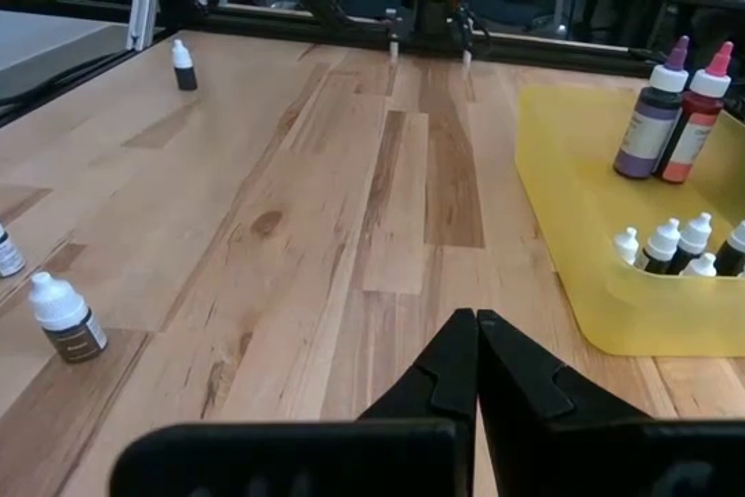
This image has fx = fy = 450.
Should a rope on the pink cap located at <715, 69> be pulled leftwards to centre it in the frame?
Yes

Which way, left or right, would I slide the gripper in a photo edit to move it away from the bottle located at <657, 109>?
Left

